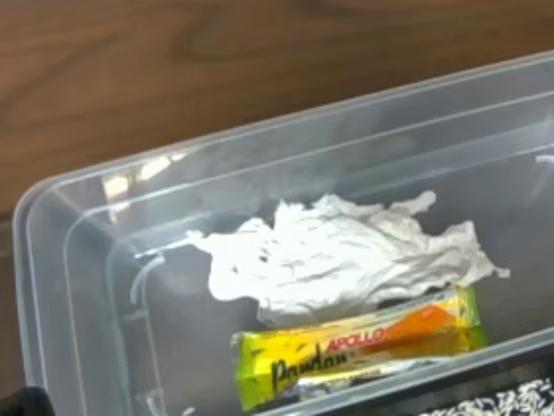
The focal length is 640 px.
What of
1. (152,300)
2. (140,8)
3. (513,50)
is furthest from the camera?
(140,8)

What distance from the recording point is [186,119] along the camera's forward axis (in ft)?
1.43

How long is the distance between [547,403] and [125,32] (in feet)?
1.20

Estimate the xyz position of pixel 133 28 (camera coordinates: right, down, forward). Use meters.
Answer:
(-0.099, -0.125, 0.467)

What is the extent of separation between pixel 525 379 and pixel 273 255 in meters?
0.16

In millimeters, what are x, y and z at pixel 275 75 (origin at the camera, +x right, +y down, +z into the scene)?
(0, -90, 441)

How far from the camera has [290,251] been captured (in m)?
0.37

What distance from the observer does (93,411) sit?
0.959 feet

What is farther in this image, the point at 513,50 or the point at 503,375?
the point at 513,50

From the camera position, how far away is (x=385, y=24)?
0.45 meters

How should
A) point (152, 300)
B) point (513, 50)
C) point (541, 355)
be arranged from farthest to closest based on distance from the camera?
point (513, 50) > point (152, 300) > point (541, 355)

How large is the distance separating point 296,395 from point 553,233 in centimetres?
18.2

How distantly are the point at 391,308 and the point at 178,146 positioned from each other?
0.469ft

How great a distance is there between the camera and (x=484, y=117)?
345mm

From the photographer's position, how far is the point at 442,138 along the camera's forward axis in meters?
0.36

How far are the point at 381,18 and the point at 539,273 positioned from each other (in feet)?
0.69

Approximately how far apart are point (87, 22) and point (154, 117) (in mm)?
94

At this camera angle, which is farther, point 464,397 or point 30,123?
point 30,123

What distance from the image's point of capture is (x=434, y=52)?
1.428ft

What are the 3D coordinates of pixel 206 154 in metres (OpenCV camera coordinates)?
(-0.033, -0.026, 0.318)

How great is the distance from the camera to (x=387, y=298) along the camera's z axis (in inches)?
13.91

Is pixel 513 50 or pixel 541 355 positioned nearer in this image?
pixel 541 355

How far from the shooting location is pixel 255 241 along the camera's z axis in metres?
0.38
